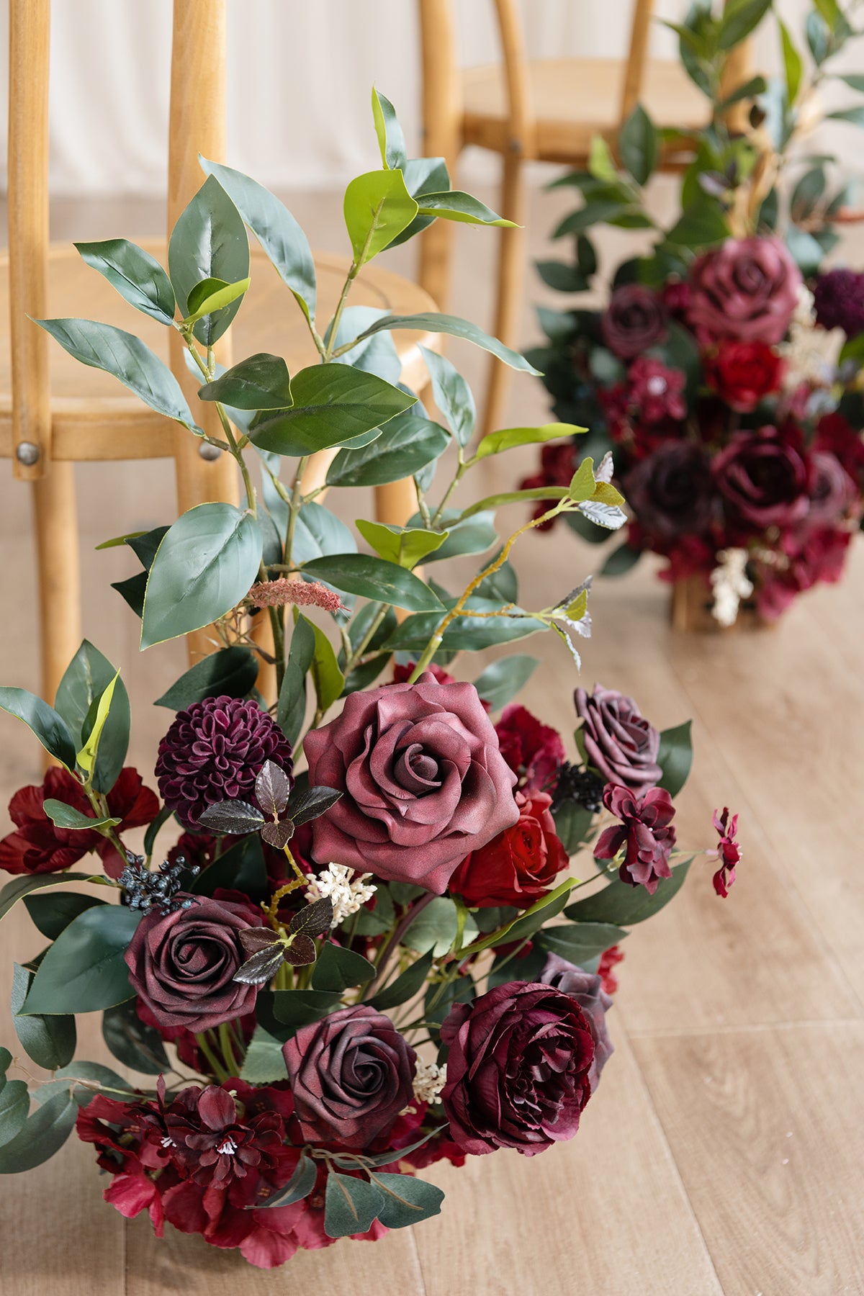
* **object width the deep purple dahlia at (217, 754) (centimeters):** 6.4
* **range the deep purple dahlia at (217, 754) to the green leaf at (452, 330) (centimeters):** 23.0
* **distance the large green leaf at (209, 254) to the chair seat at (575, 103) (centimeters):** 119.2
* **nearest to cam (the deep purple dahlia at (217, 754)|the chair seat at (575, 103)):** deep purple dahlia
